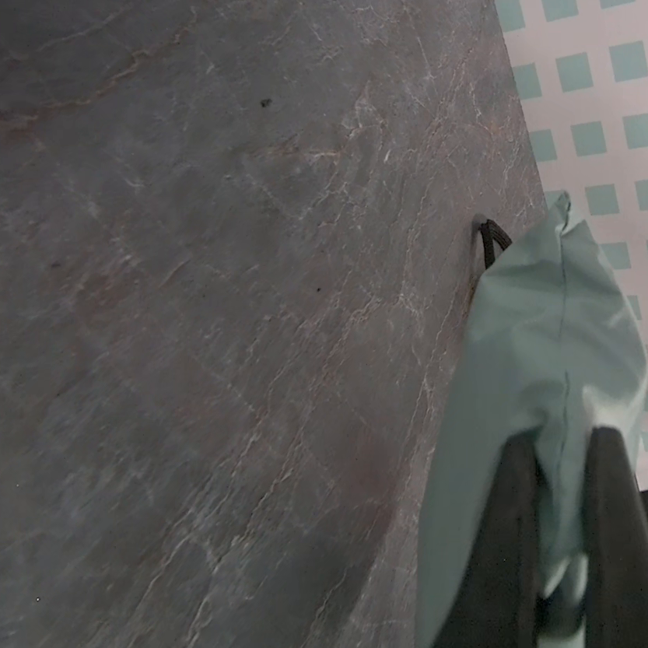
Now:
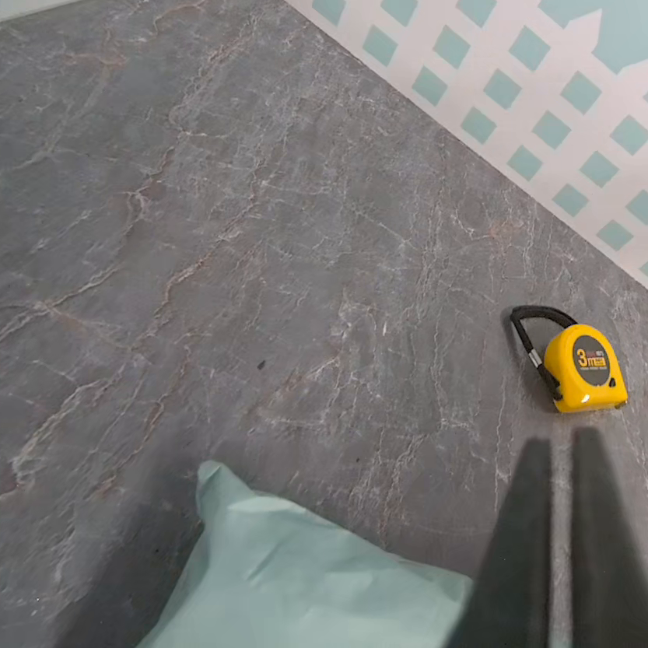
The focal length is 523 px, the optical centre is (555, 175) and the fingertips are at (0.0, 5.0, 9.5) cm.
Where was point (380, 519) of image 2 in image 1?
[317, 374]
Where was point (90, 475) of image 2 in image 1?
[2, 92]
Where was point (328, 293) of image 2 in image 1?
[353, 73]
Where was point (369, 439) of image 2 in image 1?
[335, 272]
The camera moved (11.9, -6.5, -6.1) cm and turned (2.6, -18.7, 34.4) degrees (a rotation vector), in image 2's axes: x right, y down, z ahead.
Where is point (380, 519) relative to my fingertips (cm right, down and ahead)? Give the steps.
Match in image 1: (317, 374)
Lens distortion: small
Without the rotation = (317, 374) rotated by (-2.6, 18.7, -34.4) degrees = (642, 438)
Parallax in x = 642 - 380 = 262 px
Pixels from centre = 642 - 555 = 87 px
Depth = (focal length * move right - pixels from centre * move ahead) / parallax = (523 * 11.9 - 87 * (-6.1)) / 262 = (6223.7 - (-530.7)) / 262 = 6754.4 / 262 = 25.8 cm
Right of the camera ~ -8.7 cm
Down from the camera ~ 15.9 cm
From the fingertips = (right, down, depth) - fingertips = (-8.7, 15.9, 25.8) - (0.0, 5.0, 9.5) = (-8.7, 10.9, 16.3) cm
Would the fingertips close on that exact spot? no
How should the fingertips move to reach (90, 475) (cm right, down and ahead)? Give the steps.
Match in image 1: (2, 92)
Lens distortion: small
Without the rotation = (2, 92) rotated by (-2.6, 18.7, -34.4) degrees = (312, 343)
Parallax in x = 312 - 90 = 222 px
Pixels from centre = 312 - 555 = -243 px
Depth = (focal length * move right - pixels from centre * move ahead) / parallax = (523 * 11.9 - (-243) * (-6.1)) / 222 = (6223.7 - 1482.3) / 222 = 4741.4 / 222 = 21.4 cm
Right of the camera ~ -19.1 cm
Down from the camera ~ 11.6 cm
From the fingertips = (right, down, depth) - fingertips = (-19.1, 11.6, 21.4) - (0.0, 5.0, 9.5) = (-19.1, 6.6, 11.9) cm
Would the fingertips close on that exact spot? no
